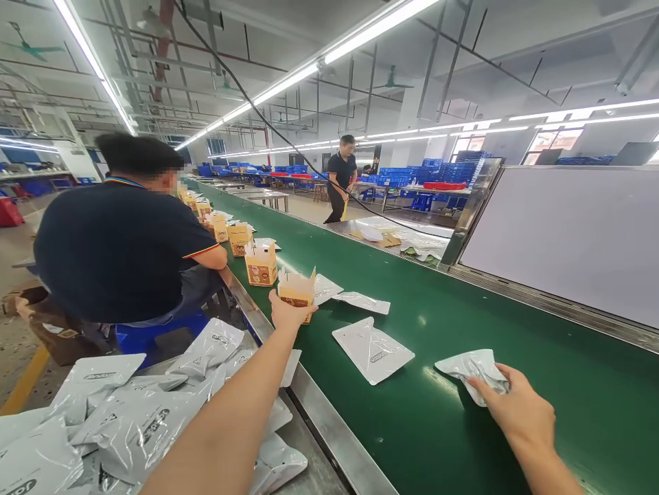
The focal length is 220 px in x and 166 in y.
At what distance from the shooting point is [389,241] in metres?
1.09

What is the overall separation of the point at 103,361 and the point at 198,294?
0.54 m

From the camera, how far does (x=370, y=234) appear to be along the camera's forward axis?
1163 millimetres

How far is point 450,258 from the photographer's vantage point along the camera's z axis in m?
0.83

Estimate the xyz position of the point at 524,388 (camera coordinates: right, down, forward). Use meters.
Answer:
(0.280, 0.269, 0.322)

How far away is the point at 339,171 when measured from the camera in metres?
2.66

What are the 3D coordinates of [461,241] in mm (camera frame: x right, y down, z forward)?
(451, -29, 771)

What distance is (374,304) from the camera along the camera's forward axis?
0.57m

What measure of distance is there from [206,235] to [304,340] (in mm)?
561

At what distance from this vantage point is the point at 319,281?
0.65 metres

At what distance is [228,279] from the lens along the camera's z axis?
2.553ft

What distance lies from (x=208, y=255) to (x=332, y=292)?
444mm

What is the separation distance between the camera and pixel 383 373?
386 millimetres

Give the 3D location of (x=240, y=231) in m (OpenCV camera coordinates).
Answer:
(-0.341, -0.081, 0.817)

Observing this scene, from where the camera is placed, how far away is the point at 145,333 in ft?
2.67

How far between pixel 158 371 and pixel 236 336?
0.16m

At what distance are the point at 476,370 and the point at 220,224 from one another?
108.1 centimetres
